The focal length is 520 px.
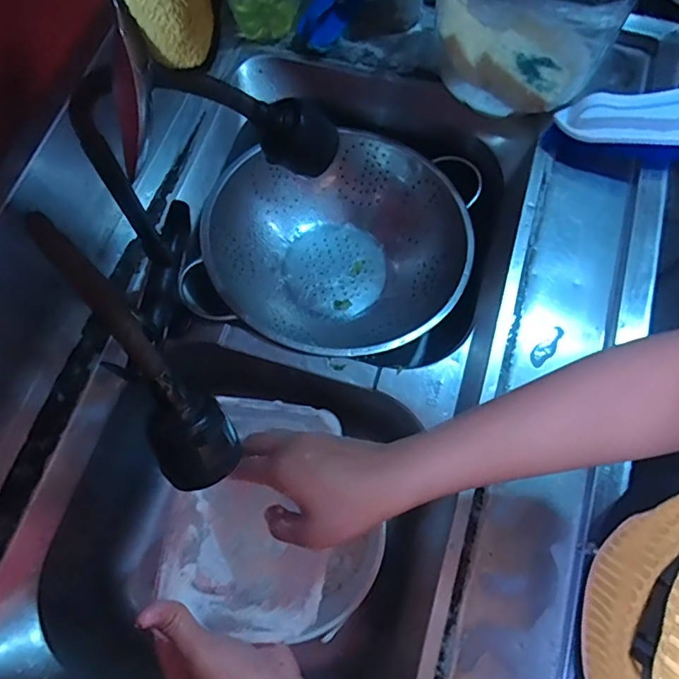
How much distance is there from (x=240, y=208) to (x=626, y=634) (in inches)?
23.96

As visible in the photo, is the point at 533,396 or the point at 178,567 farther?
the point at 178,567

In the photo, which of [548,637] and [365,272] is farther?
[365,272]

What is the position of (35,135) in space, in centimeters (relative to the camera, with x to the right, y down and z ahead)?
(-28.5, -19.2, 49.2)

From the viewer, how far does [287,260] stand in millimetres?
743

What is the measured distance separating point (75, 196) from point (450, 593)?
1.818ft

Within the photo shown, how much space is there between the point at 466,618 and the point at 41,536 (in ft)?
1.362

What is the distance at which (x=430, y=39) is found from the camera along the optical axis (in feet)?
2.261

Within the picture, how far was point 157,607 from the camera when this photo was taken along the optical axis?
0.350m

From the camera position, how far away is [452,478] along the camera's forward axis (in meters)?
0.334

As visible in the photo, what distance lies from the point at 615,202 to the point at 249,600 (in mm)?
570

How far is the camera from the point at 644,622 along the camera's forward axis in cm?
33.3

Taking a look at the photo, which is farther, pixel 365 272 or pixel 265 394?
pixel 365 272

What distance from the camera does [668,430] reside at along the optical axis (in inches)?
12.42

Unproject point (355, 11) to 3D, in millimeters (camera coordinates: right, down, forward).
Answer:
(23, -476, 760)

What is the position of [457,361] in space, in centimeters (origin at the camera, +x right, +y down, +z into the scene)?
(12.9, 2.3, 57.2)

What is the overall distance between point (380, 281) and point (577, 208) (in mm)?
266

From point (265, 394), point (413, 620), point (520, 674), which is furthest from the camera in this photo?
point (265, 394)

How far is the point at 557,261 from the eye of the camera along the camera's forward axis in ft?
1.895

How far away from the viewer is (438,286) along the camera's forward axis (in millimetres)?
689

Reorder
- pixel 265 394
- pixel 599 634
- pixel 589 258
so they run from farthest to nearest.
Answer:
pixel 265 394
pixel 589 258
pixel 599 634

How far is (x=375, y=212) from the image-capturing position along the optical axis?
0.767 m

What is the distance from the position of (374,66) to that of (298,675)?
0.679 meters
